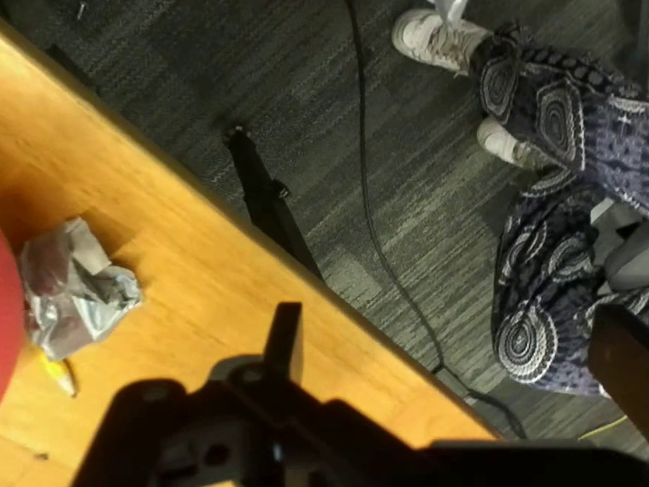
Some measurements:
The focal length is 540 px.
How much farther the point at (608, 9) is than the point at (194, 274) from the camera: 96.1 cm.
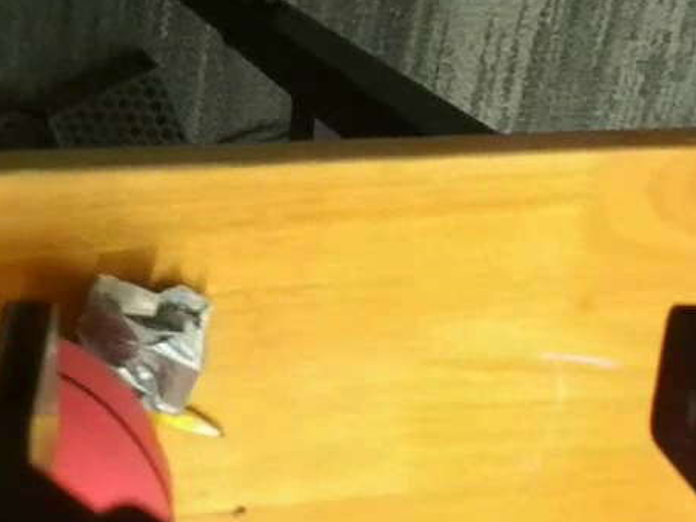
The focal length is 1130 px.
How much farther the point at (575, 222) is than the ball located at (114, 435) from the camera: 10.4 cm.
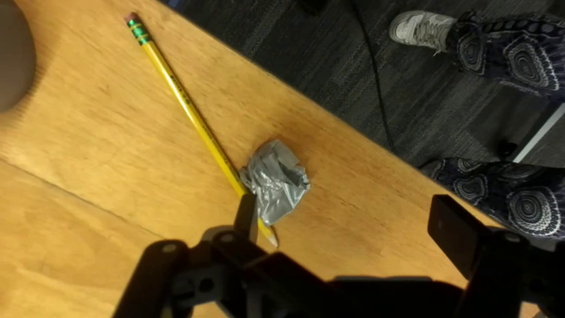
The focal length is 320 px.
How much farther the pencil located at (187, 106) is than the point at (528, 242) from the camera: 9.3 cm.
